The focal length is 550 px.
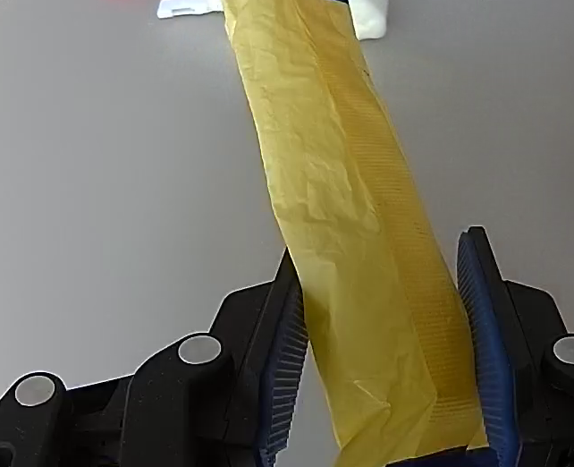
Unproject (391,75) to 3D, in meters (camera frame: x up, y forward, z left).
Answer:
(0.072, 0.243, -0.047)

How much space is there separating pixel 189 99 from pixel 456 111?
4.75 inches

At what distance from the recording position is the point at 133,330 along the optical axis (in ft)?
0.632

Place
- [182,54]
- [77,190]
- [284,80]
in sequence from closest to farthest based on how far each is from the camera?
[284,80], [77,190], [182,54]

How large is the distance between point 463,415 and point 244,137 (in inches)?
6.61

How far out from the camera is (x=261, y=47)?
0.129 metres

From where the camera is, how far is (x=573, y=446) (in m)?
0.066

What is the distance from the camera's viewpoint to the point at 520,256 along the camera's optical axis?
0.192 metres

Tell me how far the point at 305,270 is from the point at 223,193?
4.79 inches

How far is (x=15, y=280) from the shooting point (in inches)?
8.10

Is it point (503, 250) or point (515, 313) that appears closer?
point (515, 313)

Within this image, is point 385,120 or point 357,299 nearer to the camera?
point 357,299

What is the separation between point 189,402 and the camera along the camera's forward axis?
0.244 ft

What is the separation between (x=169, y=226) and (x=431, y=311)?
0.138m

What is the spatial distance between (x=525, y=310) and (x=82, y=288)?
0.543 feet

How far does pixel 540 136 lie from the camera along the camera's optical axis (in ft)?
0.717

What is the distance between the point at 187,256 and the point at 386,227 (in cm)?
11.7

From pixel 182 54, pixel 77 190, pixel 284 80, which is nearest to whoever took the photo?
pixel 284 80

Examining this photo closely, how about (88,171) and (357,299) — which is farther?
(88,171)

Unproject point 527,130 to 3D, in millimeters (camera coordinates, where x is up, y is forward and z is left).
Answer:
(43, 221, -104)

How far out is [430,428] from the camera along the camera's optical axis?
0.284 ft

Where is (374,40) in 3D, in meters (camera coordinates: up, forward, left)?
(0.094, 0.256, -0.042)

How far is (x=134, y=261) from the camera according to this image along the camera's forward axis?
20.7 centimetres
